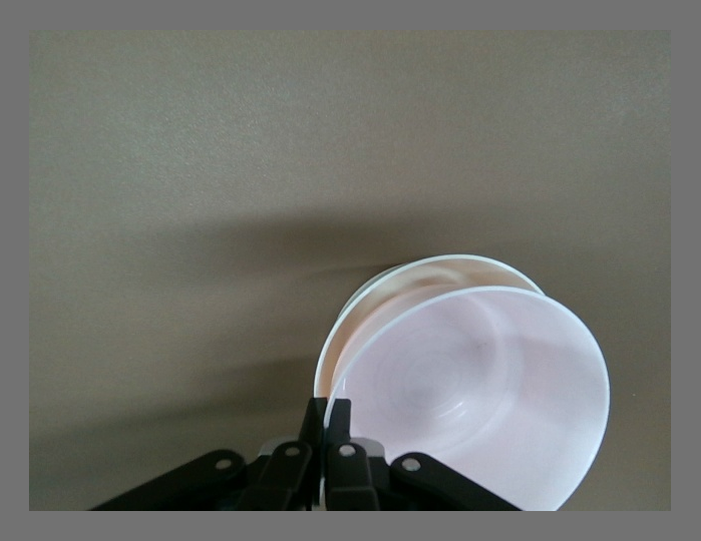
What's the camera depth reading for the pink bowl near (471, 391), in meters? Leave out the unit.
0.205
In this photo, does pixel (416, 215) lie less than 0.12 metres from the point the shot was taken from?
No.
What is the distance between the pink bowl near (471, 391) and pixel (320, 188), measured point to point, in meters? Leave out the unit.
0.131
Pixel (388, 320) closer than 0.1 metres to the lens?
No.
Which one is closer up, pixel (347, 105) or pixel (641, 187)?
pixel (347, 105)
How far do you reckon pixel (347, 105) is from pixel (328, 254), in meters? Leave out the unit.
0.072
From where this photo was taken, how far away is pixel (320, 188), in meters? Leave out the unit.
0.190
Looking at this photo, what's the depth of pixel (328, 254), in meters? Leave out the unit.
0.198
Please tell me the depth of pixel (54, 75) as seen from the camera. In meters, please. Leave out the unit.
0.163
